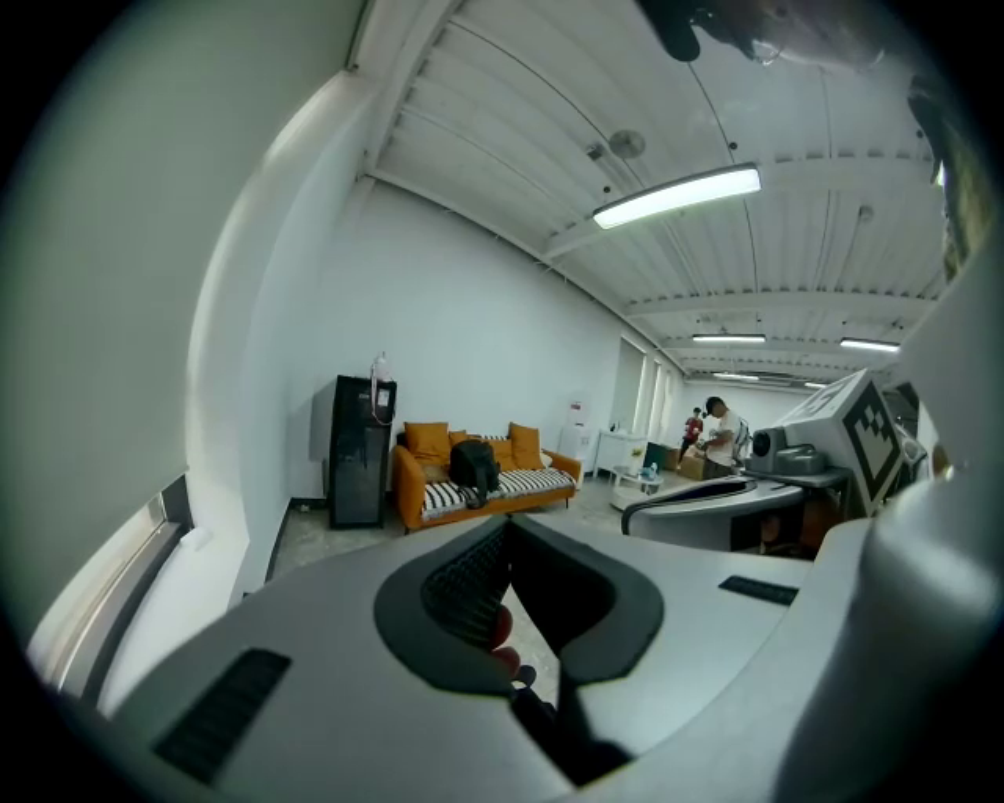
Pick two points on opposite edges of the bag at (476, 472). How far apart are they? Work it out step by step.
True size ≈ 35.0 cm
Edge pixels: (449, 472), (498, 472)
Apparent size = 498 - 449 = 49 px
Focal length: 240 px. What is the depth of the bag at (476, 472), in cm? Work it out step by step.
Depth = focal length * true size / apparent size = 240 * 35.0 / 49 = 171.4 cm
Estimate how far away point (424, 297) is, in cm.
178.6
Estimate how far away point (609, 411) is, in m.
3.64
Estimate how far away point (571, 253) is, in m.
2.40
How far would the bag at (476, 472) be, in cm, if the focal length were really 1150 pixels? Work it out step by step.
Depth = focal length * true size / apparent size = 1150 * 35.0 / 49 = 821.4 cm
